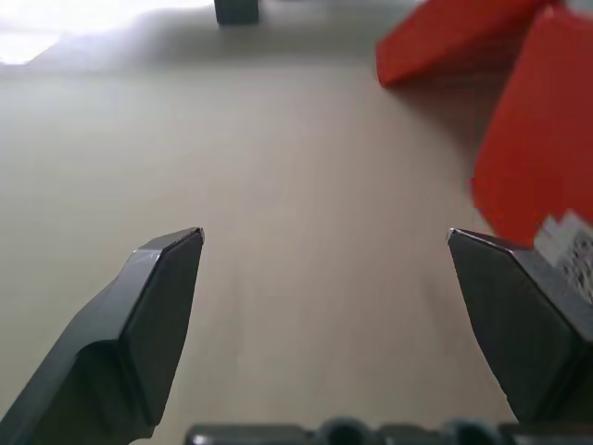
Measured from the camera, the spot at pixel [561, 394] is 6 cm away.
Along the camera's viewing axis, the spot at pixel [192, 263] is 10 cm out.
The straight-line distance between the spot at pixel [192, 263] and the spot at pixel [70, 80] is 23 cm.
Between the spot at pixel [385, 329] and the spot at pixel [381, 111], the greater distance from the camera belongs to the spot at pixel [381, 111].
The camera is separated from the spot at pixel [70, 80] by 25 cm.
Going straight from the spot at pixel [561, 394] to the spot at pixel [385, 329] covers 6 cm.
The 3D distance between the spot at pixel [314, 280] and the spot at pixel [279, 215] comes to 4 cm.
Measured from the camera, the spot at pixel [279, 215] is 16 cm away.
